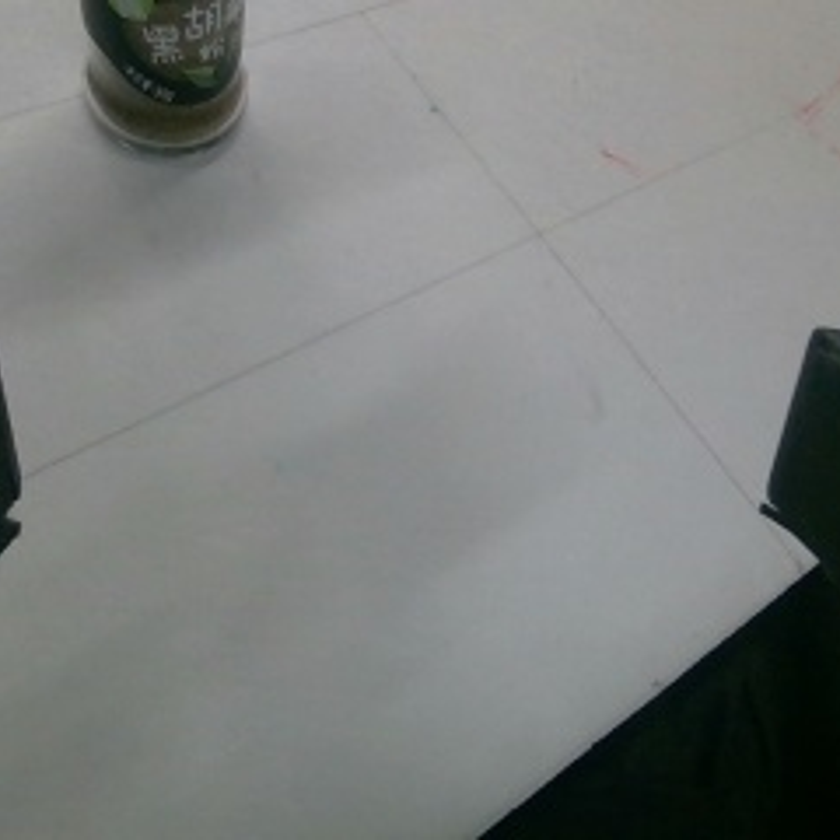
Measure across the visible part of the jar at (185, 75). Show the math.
Real size ≈ 3.9 cm
Edges: (85, 75), (246, 75)
Size in pixels = 246 - 85 = 161 px
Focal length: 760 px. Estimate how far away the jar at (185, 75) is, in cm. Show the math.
Distance from the camera = focal length * real size / size in pixels = 760 * 3.9 / 161 = 18.4 cm
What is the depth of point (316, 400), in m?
0.175
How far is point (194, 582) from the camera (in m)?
0.154
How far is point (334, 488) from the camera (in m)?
0.167
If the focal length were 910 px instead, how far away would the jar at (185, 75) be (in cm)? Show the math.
Distance from the camera = focal length * real size / size in pixels = 910 * 3.9 / 161 = 22.0 cm
